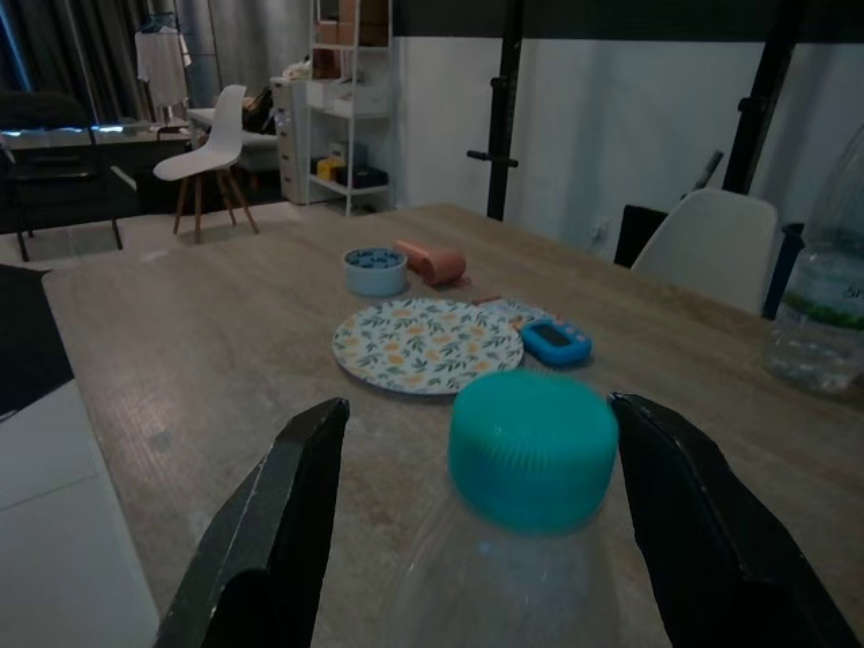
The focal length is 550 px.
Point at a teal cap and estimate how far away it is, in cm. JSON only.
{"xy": [531, 447], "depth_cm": 9.0}
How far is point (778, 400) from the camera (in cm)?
49.2
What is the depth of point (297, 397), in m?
0.46
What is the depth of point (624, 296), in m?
0.69
